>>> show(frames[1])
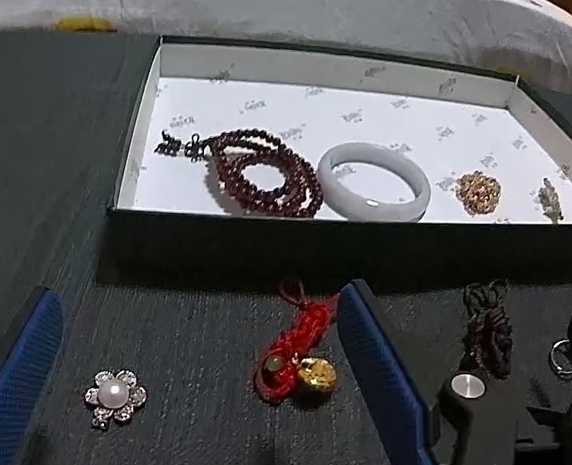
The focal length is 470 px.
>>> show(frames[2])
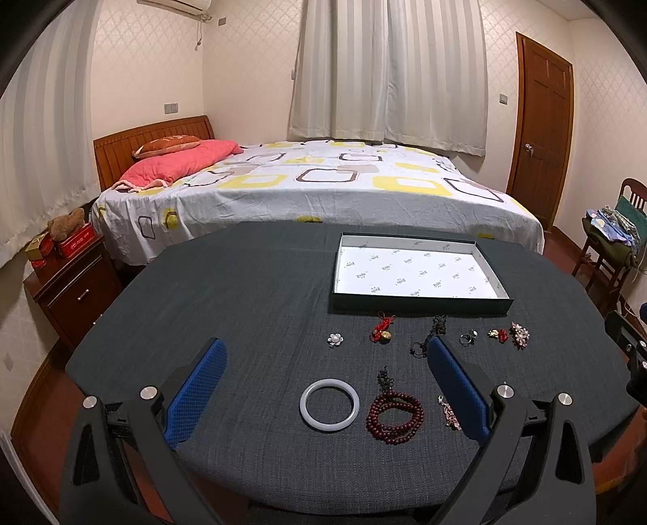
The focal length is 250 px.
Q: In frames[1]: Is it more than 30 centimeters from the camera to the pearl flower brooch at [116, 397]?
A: no
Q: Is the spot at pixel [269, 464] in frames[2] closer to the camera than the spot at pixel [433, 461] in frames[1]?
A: no
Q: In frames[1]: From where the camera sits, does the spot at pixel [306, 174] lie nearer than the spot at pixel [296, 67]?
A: yes
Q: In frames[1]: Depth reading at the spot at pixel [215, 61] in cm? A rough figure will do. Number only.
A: 35
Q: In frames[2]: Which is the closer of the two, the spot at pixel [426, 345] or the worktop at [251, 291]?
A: spot at pixel [426, 345]
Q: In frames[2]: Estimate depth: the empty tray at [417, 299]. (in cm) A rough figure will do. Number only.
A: 37
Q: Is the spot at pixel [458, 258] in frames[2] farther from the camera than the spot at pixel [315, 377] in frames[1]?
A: yes
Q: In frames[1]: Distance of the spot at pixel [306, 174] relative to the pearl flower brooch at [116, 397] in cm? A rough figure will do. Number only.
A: 17
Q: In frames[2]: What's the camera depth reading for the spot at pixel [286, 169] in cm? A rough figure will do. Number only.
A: 102
